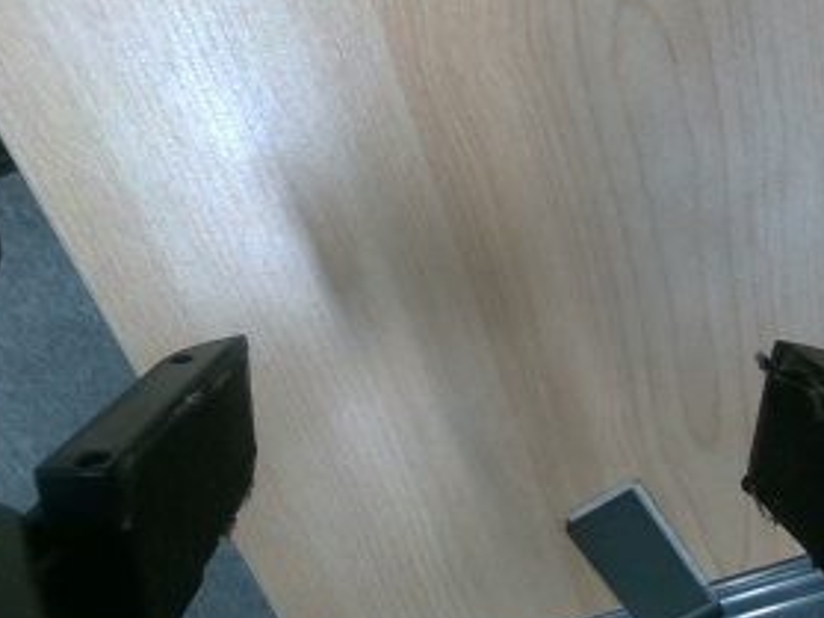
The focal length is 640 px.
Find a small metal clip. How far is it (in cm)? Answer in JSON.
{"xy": [639, 560], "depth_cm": 17.0}
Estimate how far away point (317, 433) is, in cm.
15.6
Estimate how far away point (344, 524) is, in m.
0.166
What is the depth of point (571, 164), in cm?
13.5
